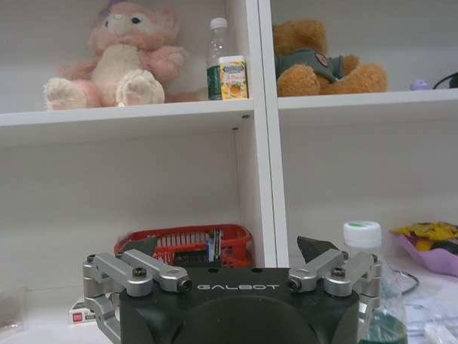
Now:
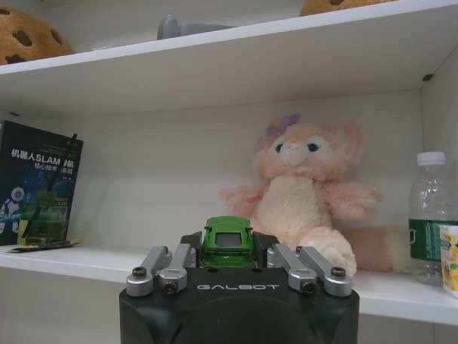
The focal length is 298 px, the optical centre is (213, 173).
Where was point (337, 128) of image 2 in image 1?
[157, 8]
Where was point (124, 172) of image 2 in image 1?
out of view
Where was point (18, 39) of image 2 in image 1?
out of view
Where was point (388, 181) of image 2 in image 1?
[203, 59]
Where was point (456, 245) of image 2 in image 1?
[223, 69]
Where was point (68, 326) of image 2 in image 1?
out of view
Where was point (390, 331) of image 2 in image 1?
[209, 172]
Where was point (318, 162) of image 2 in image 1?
[141, 33]
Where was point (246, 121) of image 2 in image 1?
[81, 10]
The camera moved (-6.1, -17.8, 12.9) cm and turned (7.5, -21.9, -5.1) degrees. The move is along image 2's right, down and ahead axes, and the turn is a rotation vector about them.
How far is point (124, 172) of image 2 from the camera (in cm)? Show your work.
Match in image 1: out of view, so can't triangulate
Depth ≈ 72.1 cm
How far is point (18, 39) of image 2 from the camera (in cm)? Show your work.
Match in image 1: out of view, so can't triangulate
Depth ≈ 66.6 cm
